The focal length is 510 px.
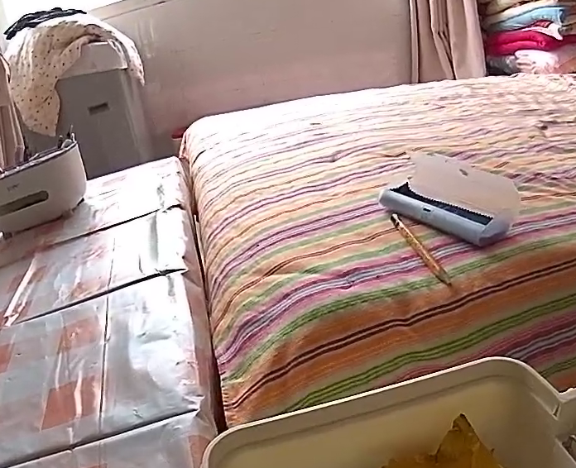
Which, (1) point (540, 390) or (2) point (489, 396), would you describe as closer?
(1) point (540, 390)

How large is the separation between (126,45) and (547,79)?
173.9cm

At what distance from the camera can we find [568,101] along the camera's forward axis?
1.222 m

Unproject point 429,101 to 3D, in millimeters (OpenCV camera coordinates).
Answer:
(357, -357, 1260)

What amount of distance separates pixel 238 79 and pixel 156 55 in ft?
1.545

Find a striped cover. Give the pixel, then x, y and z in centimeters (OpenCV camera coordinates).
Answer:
(572, 257), at (26.7, 0.9, 43.0)

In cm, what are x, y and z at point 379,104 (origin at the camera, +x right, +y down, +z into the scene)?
(23.1, -34.2, 128.0)

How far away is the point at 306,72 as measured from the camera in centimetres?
282.7

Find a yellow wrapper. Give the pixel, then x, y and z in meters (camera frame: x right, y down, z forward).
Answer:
(439, 465), at (0.097, 0.142, 0.286)

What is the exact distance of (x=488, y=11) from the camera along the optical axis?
2.568 meters

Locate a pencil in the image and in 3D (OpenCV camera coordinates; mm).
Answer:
[420, 236], at (130, 0, 494)

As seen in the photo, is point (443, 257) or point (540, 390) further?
point (443, 257)

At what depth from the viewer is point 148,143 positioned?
249.4 cm

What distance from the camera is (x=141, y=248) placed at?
634 mm

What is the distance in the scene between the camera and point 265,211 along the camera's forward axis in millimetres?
656

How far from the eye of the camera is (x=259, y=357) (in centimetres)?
39.4

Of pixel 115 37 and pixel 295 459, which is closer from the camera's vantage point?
pixel 295 459

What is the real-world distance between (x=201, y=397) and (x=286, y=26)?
272.5 cm

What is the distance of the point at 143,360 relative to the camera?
39.0 cm

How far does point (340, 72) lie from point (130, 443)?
2818mm

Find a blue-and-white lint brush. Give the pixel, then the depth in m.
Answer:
(448, 201), 0.514 m
